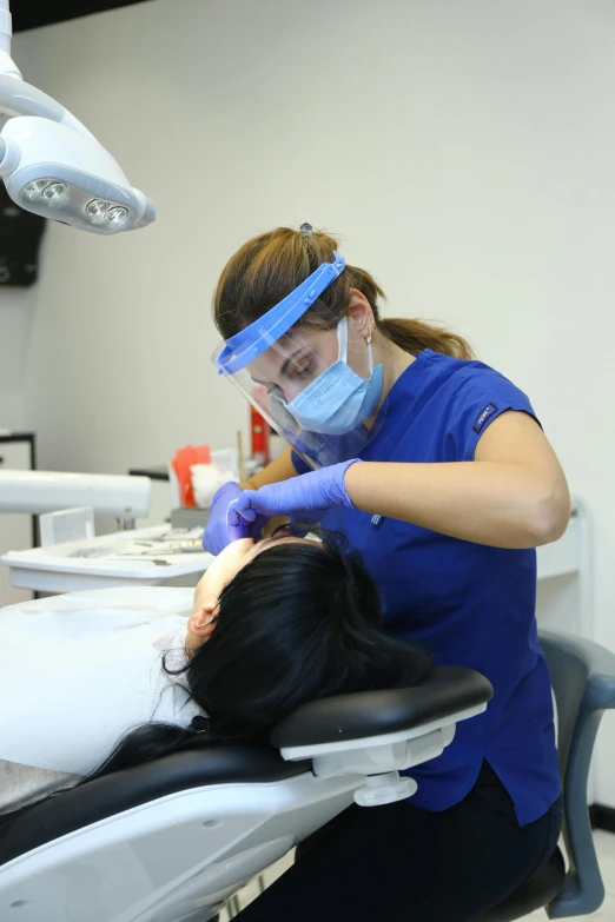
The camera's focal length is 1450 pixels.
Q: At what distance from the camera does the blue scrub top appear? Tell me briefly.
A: The estimated depth of the blue scrub top from the camera is 1.71 m.
